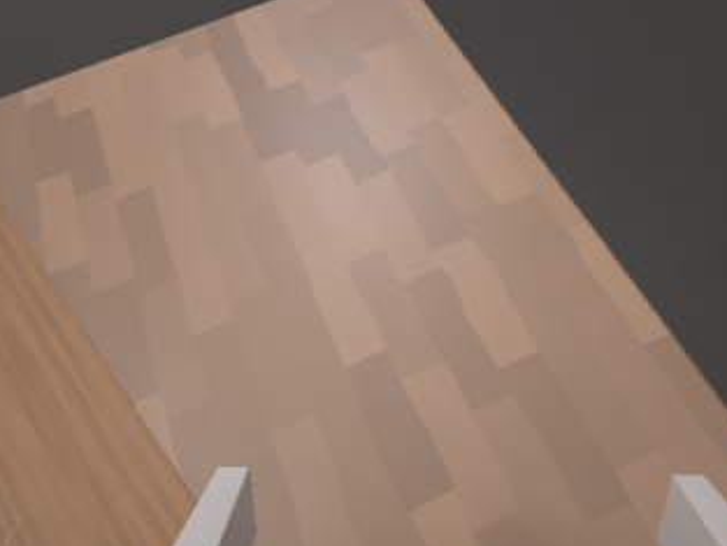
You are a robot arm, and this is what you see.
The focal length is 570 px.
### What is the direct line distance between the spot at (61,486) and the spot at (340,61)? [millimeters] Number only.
188

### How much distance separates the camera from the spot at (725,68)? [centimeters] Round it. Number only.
114

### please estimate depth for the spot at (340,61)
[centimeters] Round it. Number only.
25

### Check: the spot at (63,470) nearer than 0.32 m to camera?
Yes.

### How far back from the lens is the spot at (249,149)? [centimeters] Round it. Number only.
23

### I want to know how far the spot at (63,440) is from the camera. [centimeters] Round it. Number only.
17

